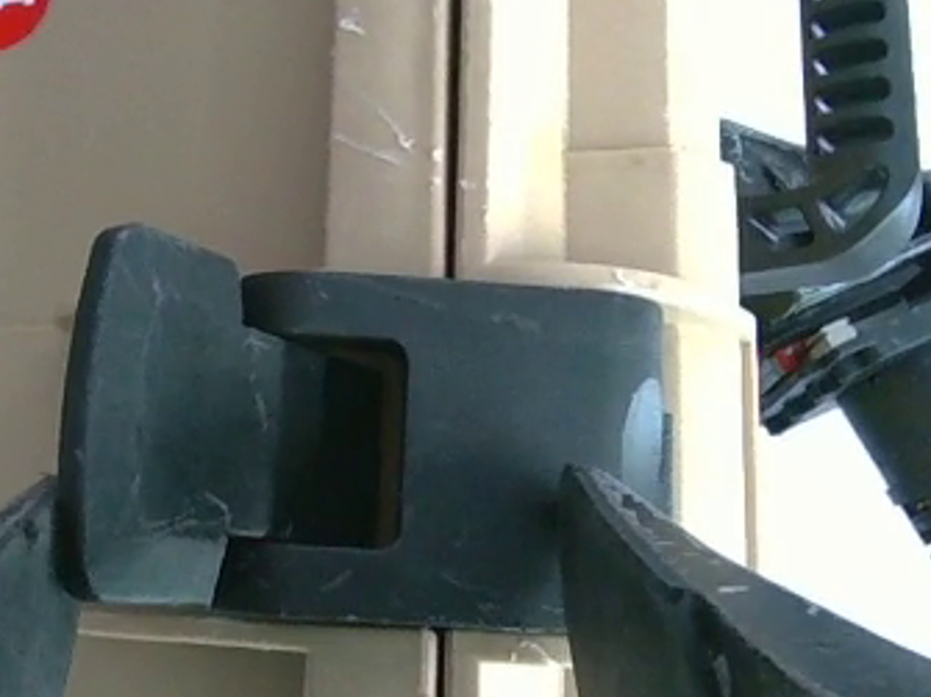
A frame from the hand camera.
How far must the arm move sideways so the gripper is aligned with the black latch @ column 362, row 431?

right 6 millimetres

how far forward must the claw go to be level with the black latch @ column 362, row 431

about 18 millimetres

